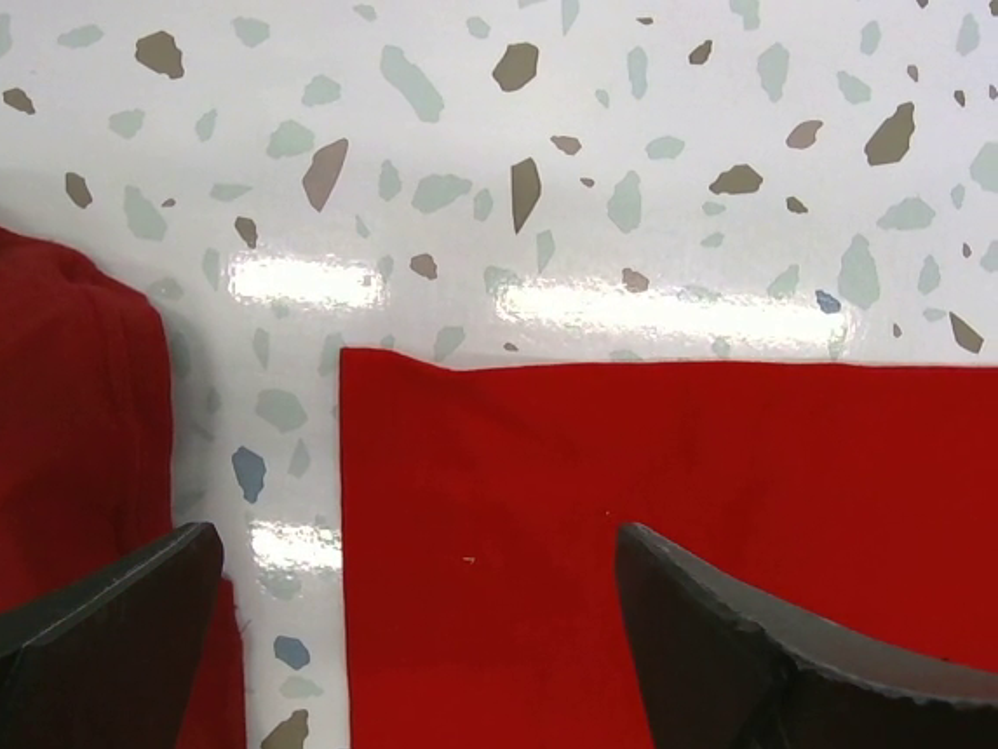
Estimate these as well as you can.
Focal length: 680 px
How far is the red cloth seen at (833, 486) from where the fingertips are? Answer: 19.0 centimeters.
